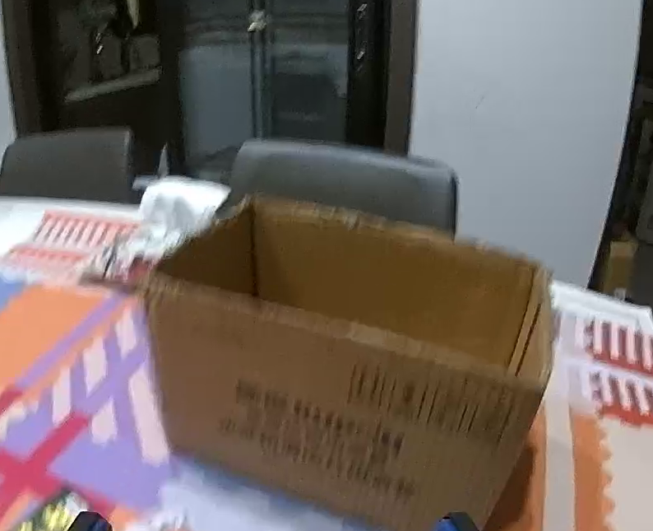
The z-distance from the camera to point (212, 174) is 1.812 m.
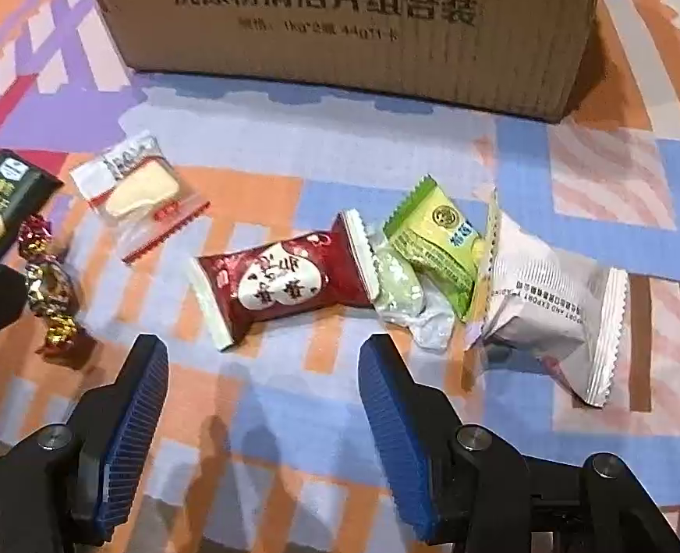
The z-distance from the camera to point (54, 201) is 0.199 m.
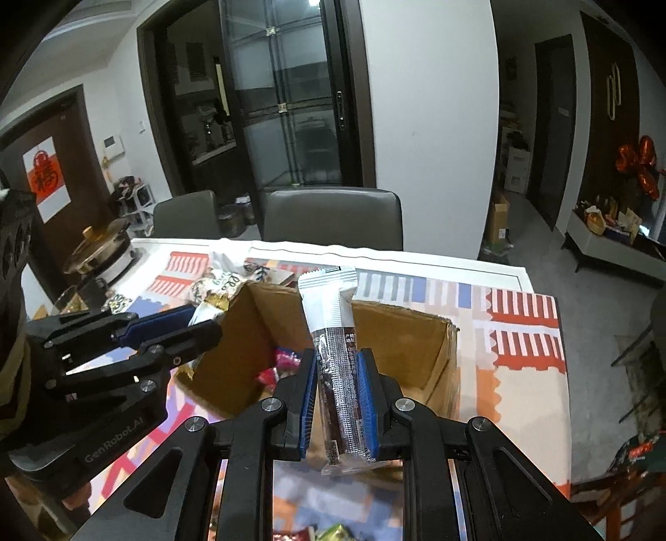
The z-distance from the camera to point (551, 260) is 1.563 m.
